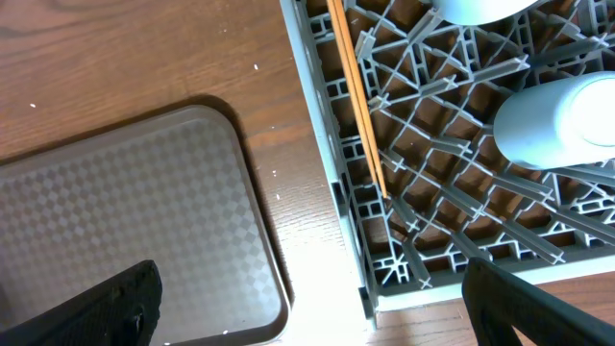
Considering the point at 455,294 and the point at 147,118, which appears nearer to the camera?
the point at 455,294

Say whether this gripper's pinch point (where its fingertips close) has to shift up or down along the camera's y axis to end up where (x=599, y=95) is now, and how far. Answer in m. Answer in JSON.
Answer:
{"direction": "up", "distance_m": 0.083}

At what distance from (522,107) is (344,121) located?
0.524 ft

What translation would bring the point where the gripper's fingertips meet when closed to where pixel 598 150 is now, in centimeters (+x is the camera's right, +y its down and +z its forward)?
(19.0, -4.9, 10.5)

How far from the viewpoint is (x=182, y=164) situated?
375 mm

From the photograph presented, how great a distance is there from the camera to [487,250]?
1.120ft

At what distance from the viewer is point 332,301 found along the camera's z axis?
38.2 cm

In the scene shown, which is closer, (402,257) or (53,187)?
(402,257)

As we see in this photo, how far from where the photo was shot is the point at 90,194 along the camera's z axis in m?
0.40

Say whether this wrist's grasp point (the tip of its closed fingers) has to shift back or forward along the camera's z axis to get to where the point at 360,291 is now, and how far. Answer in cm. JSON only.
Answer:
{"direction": "forward", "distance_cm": 17.8}

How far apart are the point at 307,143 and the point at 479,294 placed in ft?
0.92

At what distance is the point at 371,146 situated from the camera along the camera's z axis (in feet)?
1.06

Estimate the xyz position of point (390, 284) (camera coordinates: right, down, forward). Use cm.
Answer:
(9.8, 12.9, 35.3)

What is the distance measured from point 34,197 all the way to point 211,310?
10.97 inches

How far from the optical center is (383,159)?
33.1 cm

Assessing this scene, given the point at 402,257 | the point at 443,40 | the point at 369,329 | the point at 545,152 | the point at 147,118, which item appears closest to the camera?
the point at 545,152

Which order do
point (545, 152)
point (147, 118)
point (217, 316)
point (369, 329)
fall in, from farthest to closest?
point (217, 316)
point (147, 118)
point (369, 329)
point (545, 152)

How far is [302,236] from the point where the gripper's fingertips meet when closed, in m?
0.28

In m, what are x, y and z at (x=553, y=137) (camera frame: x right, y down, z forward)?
(0.171, -0.023, 0.211)

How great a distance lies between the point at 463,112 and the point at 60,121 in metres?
0.47

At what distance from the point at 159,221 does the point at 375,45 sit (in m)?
0.33

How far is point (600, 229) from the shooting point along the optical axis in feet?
0.89

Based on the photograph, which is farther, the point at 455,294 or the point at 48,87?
the point at 48,87

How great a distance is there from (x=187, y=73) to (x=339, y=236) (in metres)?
0.26

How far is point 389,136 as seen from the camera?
335 millimetres

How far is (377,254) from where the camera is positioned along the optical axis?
35.6 cm

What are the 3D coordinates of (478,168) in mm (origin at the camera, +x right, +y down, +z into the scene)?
(184, -3, 330)
